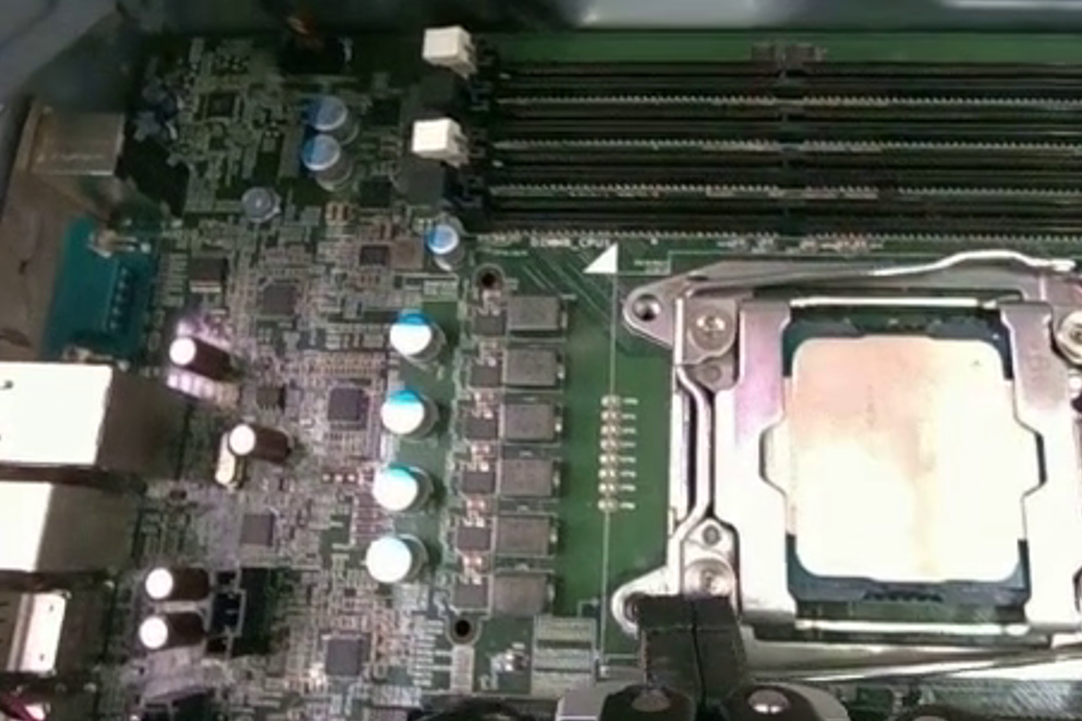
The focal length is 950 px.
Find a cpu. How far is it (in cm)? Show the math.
Location: (913, 470)
Opposite edges: (769, 458), (1037, 458)
Size in pixels = 1037 - 769 = 268 px
True size ≈ 4.8 cm
Distance from the camera = focal length · true size / size in pixels = 950 · 4.8 / 268 = 17.0 cm
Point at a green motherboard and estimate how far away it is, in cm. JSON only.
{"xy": [563, 475], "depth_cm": 18.0}
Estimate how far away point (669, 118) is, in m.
0.196
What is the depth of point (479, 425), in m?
0.182
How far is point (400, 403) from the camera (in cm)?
17.6
